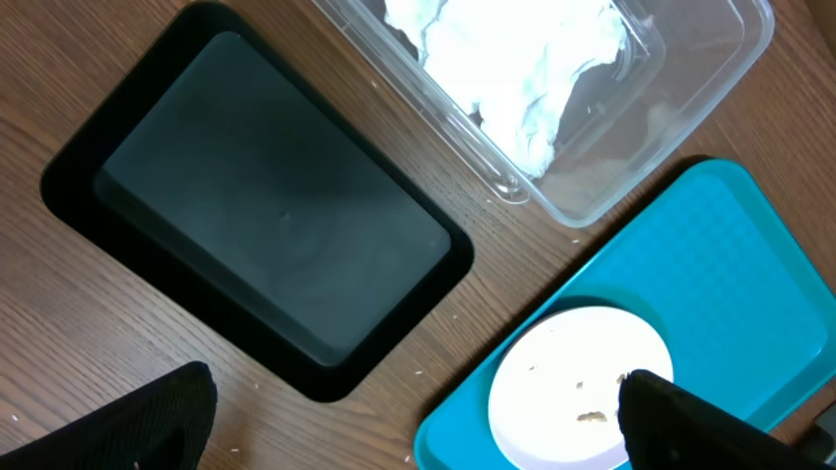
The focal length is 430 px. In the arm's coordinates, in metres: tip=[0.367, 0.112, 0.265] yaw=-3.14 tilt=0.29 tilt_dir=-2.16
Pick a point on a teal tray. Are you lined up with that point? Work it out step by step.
Teal tray: at (703, 266)
Spot straight below the gripper: (366, 210)
Offset right in the image ≈ 0.330 m
Offset up in the image ≈ -0.061 m
Image right, in the arm's axes = (cos(yaw), sin(yaw)) = (cos(-3.14), sin(-3.14)) = (-1.000, -0.002)
Image up, in the arm's axes = (-sin(yaw), cos(yaw)) = (0.002, -1.000)
Move = offset right × image right + offset up × image up = 0.330 × (-1.000, -0.002) + (-0.061) × (0.002, -1.000) = (-0.330, 0.060) m
Goal = tip + move = (0.367, 0.112) + (-0.330, 0.060) = (0.037, 0.172) m
Length of the move = √((-0.330)² + 0.060²) = 0.335 m
Lined up (within 0.02 m)? 0.335 ≥ 0.02, so no
